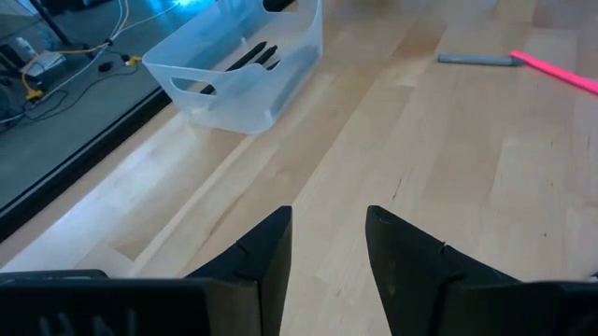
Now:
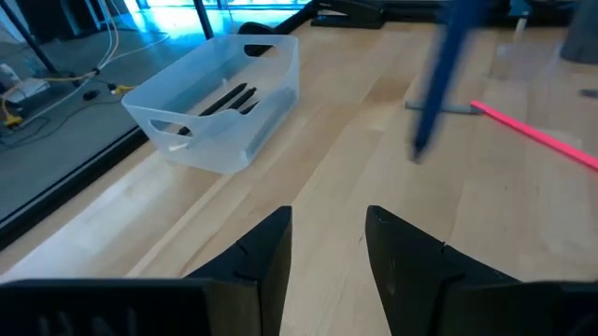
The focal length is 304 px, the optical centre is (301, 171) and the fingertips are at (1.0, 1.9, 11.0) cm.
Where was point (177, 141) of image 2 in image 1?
[200, 102]
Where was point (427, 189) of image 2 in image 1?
[463, 145]
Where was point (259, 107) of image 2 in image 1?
[281, 66]
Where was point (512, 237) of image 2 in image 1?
[557, 193]
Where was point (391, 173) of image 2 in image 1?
[423, 130]
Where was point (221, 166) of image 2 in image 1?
[246, 126]
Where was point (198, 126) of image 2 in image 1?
[222, 83]
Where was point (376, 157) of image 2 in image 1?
[406, 114]
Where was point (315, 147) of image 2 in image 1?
[341, 105]
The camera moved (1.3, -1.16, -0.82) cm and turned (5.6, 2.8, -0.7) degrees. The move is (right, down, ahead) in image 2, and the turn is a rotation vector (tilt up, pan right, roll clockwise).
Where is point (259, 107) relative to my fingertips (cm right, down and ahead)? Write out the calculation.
In image 1: (281, 66)
Lens distortion: small
With the camera's turn undone = (281, 66) rotated by (-5.6, -2.8, 0.7) degrees = (268, 98)
Disparity in x = 268 − 259 = 9 px, too small to triangulate
Estimated depth ≈ 32.8 cm
Right of the camera = (x − centre x) × depth ÷ focal length = (259 − 301) × 32.8 ÷ 304 = -4.5 cm
Down from the camera = (y − centre y) × depth ÷ focal length = (107 − 171) × 32.8 ÷ 304 = -6.9 cm
From the fingertips = (right, down, depth) − fingertips = (-4.5, -6.9, 32.8) − (1.0, 1.9, 11.0) = (-5.5, -8.8, 21.8) cm
Is that point where the fingertips would close? no
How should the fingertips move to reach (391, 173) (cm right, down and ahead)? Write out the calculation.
In image 1: (423, 130)
Lens distortion: small, but the shift is too small to rely on once the turn is undone
Estimated depth ≈ 30.6 cm
Right of the camera = (x − centre x) × depth ÷ focal length = (391 − 301) × 30.6 ÷ 304 = 9.1 cm
Down from the camera = (y − centre y) × depth ÷ focal length = (173 − 171) × 30.6 ÷ 304 = 0.2 cm
From the fingertips = (right, down, depth) − fingertips = (9.1, 0.2, 30.6) − (1.0, 1.9, 11.0) = (8.1, -1.7, 19.6) cm
Is that point where the fingertips would close? no
